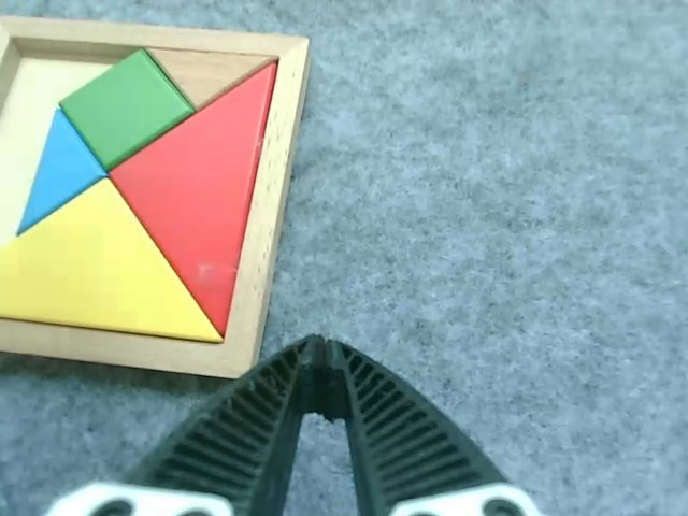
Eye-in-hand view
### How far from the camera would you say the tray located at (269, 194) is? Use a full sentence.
The distance between the lens and the tray located at (269, 194) is 6.1 in.

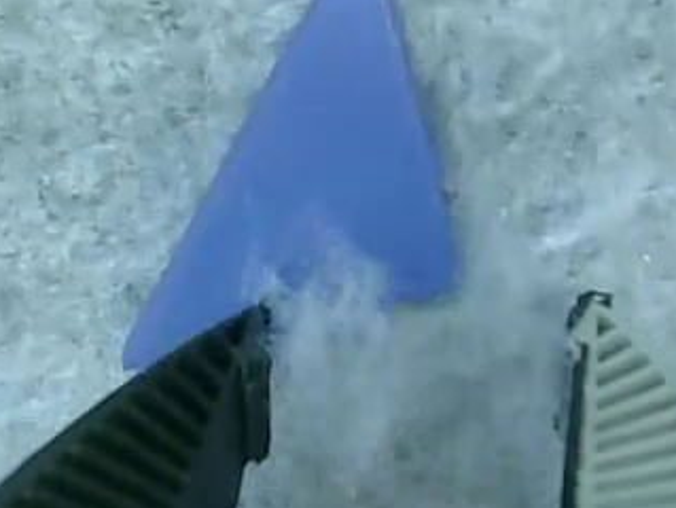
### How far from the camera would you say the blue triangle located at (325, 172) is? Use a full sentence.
The distance between the lens and the blue triangle located at (325, 172) is 4.6 in.

